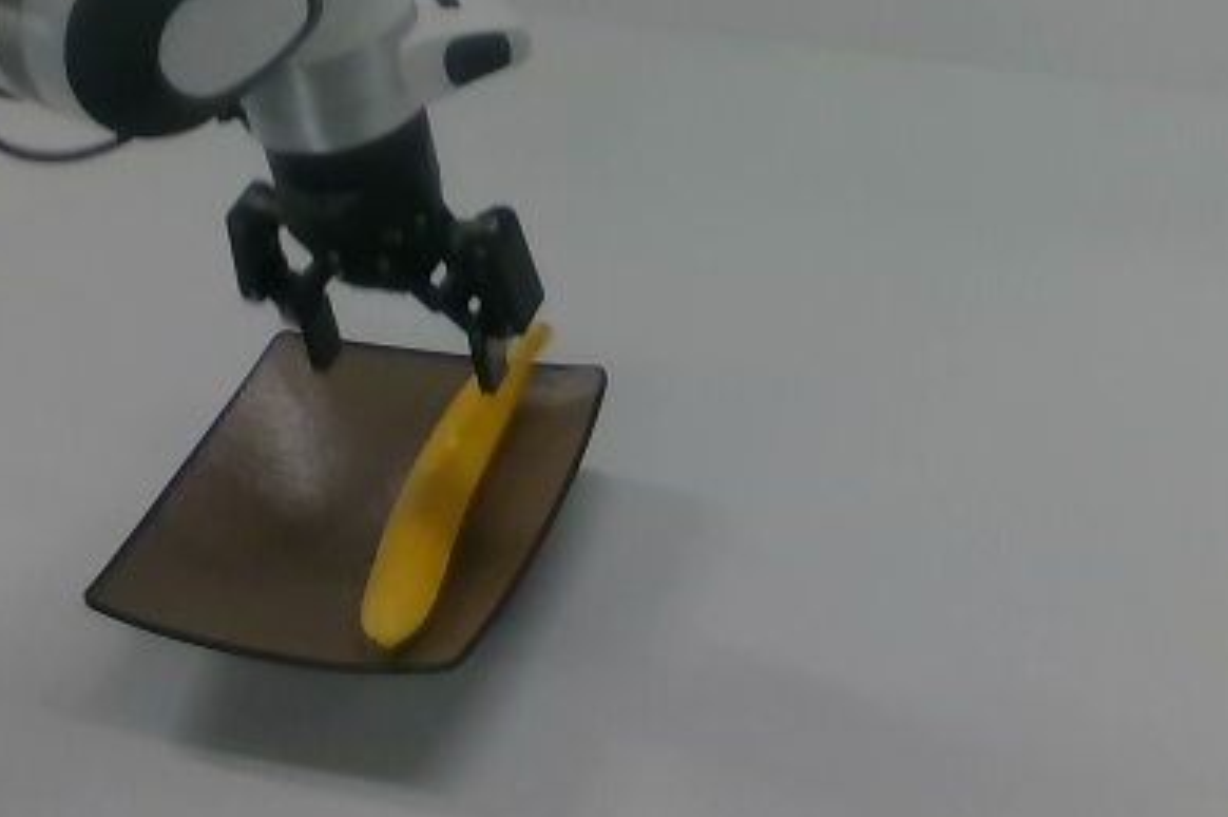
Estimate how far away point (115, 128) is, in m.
0.721
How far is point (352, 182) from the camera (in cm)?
84.3
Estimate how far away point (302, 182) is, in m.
0.847
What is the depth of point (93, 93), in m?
0.706
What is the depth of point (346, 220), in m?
0.855
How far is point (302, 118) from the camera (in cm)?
81.4
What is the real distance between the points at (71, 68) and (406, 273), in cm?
23.2
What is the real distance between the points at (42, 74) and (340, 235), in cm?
18.4
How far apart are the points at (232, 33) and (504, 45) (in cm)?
15.6
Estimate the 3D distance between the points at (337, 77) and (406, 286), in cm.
13.5
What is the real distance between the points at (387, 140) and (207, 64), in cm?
13.8
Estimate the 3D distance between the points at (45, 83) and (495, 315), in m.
0.260
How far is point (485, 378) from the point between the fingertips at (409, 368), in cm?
5.1
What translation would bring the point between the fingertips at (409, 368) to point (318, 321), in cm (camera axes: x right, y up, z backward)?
-4.5, 2.4, 0.5
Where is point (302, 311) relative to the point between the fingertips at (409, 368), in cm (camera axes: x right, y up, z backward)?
-5.0, 3.0, 2.0
